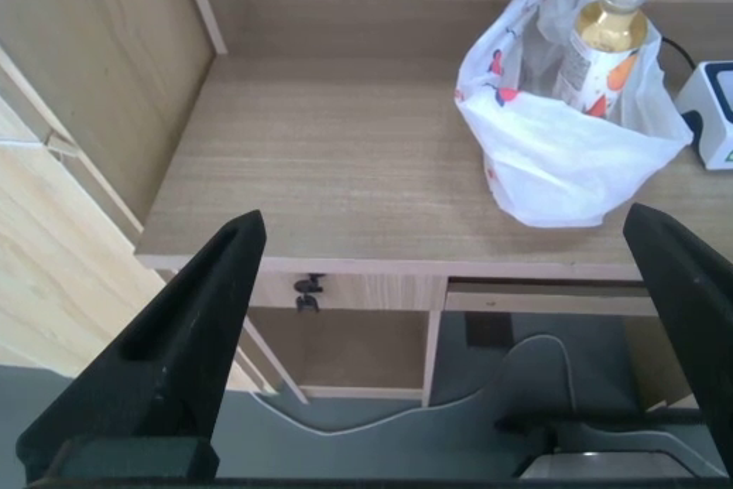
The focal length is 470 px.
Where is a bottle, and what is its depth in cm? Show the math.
Pixel: (608, 36)
Opposite edges: (574, 30), (637, 54)
Span in pixels = √((637 - 574)² + (54 - 30)²) = 67 px
Physical span ≈ 6.5 cm
Depth = focal length · physical span / span in pixels = 470 · 6.5 / 67 = 45.6 cm
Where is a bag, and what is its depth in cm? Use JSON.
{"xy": [571, 161], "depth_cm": 42.5}
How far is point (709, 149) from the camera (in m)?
0.514
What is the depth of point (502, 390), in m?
1.099
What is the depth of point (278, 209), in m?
0.498
